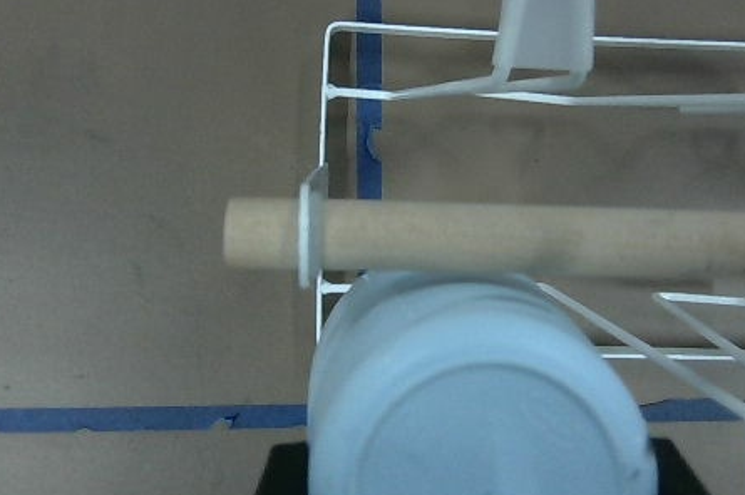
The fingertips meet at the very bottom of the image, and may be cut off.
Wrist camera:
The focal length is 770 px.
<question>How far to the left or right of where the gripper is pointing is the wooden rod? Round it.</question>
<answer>The off-center distance of the wooden rod from the gripper centerline is 1 centimetre to the left.</answer>
